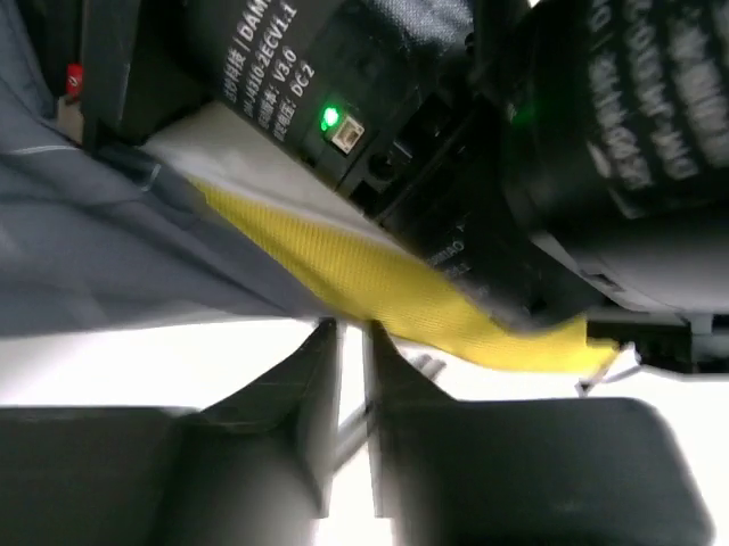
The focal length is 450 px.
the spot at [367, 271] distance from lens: 141 mm
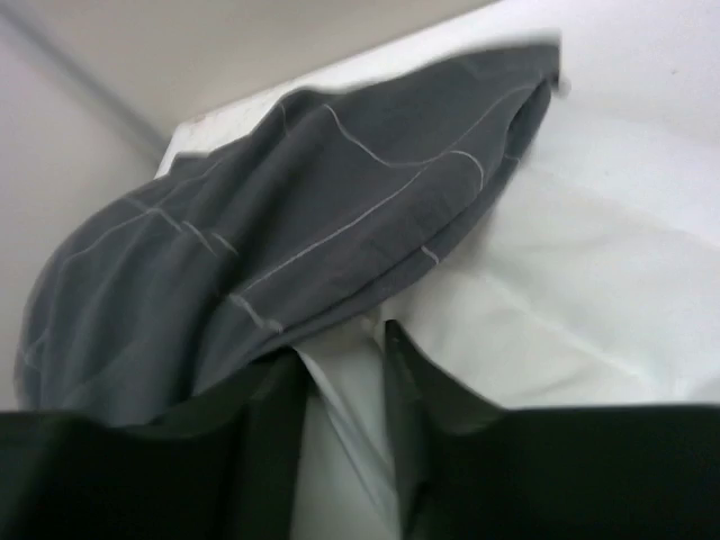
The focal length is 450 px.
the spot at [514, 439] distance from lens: 32 mm
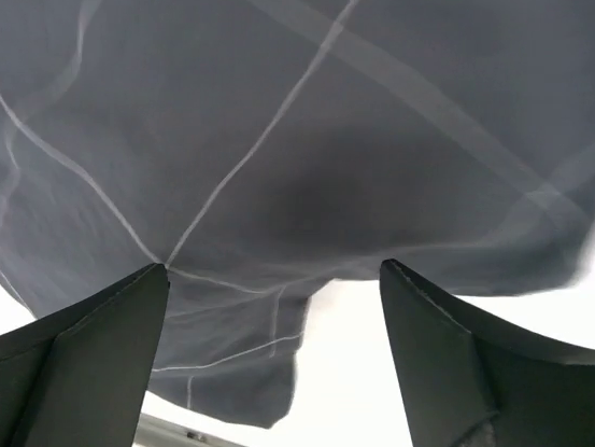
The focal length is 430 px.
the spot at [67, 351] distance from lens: 81 mm
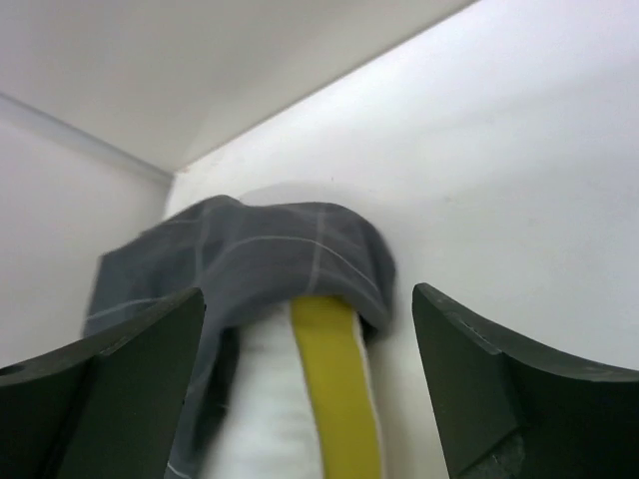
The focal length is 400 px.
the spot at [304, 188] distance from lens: 405 mm
